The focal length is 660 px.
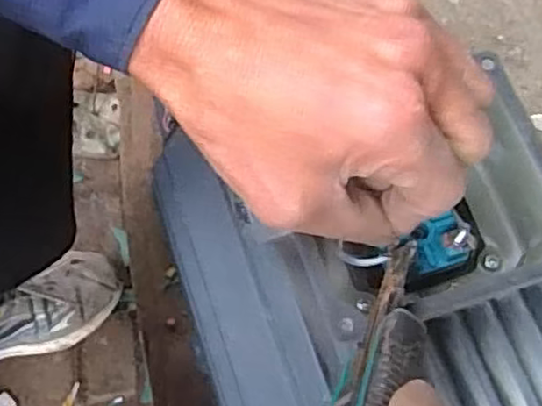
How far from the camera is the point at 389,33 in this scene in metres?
0.221

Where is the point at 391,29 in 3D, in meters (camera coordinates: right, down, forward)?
(0.040, -0.057, 0.222)

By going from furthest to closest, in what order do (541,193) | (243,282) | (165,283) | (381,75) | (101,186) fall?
(101,186) > (165,283) > (243,282) > (541,193) > (381,75)

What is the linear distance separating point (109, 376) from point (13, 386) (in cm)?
10.4

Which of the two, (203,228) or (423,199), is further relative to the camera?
(203,228)

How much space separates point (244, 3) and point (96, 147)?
64.0 centimetres

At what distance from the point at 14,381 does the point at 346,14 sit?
25.70 inches

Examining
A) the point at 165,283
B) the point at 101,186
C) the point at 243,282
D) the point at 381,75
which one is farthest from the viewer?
the point at 101,186

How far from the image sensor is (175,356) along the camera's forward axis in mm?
585

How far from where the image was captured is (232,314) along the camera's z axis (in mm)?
375

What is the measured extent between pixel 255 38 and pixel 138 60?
42mm

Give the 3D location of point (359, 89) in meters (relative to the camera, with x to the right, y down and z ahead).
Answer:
(0.028, -0.036, 0.214)

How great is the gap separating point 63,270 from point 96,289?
4.0 centimetres

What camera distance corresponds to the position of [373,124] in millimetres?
212

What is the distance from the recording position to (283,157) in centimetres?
22.9

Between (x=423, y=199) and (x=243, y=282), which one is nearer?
(x=423, y=199)

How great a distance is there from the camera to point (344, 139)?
0.218 m

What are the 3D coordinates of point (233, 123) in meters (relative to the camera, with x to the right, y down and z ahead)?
(-0.012, -0.027, 0.229)

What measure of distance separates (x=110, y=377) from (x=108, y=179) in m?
0.242

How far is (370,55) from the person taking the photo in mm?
218

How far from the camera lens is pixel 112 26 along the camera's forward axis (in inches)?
9.05

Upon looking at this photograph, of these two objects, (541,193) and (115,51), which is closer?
(115,51)

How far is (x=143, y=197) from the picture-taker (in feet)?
2.150
